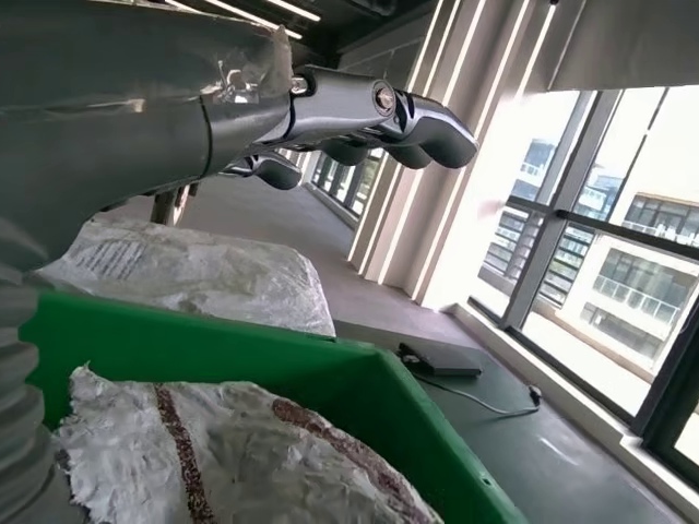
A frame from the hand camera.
Estimate the camera's range to point (224, 358).
a) 12.1 inches b) 3.9 inches c) 6.9 inches
a
What's the range from the camera to point (343, 356)?
a) 19.2 inches b) 13.1 inches c) 28.3 inches
b
How much distance lies between point (90, 316) and point (295, 390), point to point?
a) 5.5 inches b) 10.6 inches
a
distance camera point (179, 343)
a) 11.7 inches b) 6.5 inches
a
Point (295, 390) or point (104, 326): which one is farther away from the camera?
a) point (295, 390) b) point (104, 326)
a
How far are point (104, 326) and point (343, 356) from each other?
a) 26.2 inches b) 6.1 inches c) 12.6 inches d) 2.9 inches
b
What is the distance between point (224, 358) and point (179, 343), measured point to point?
a) 2.0 inches b) 1.2 inches c) 3.5 inches
b
Estimate the distance from the camera to point (90, 316).
a) 15.6 inches b) 11.1 inches
b
